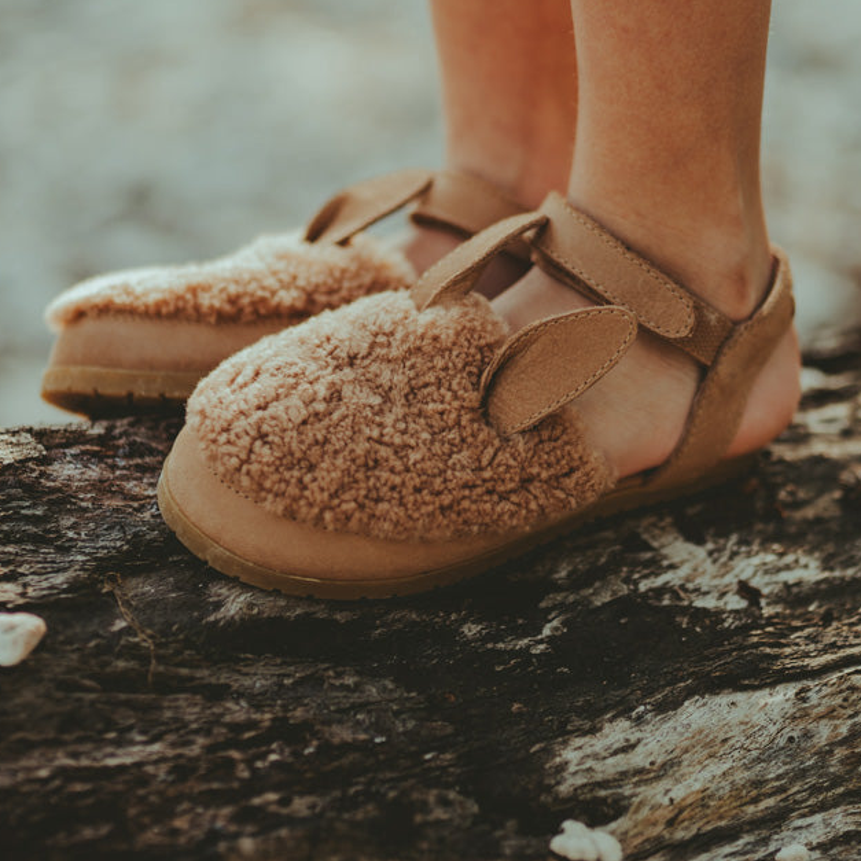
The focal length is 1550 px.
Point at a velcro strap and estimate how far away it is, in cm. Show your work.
Pixel: (628, 282)
Opposite edges: (543, 216), (720, 346)
Apparent span = √((720 − 543)² + (346 − 216)²) = 220 px
Actual span ≈ 6.1 cm
Distance = focal length × actual span / apparent span = 1550 × 6.1 / 220 = 43.0 cm
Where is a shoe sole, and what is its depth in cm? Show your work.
Pixel: (446, 571)
Opposite edges: (195, 555), (755, 468)
Apparent span = √((755 − 195)² + (555 − 468)²) = 567 px
Actual span ≈ 15.1 cm
Distance = focal length × actual span / apparent span = 1550 × 15.1 / 567 = 41.3 cm
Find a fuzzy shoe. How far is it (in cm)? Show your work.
Pixel: (448, 423)
Opposite edges: (164, 515), (788, 305)
Apparent span = √((788 − 164)² + (515 − 305)²) = 658 px
Actual span ≈ 17.5 cm
Distance = focal length × actual span / apparent span = 1550 × 17.5 / 658 = 41.2 cm
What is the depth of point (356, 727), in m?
0.380
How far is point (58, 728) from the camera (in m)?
0.366
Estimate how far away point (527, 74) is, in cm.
49.4
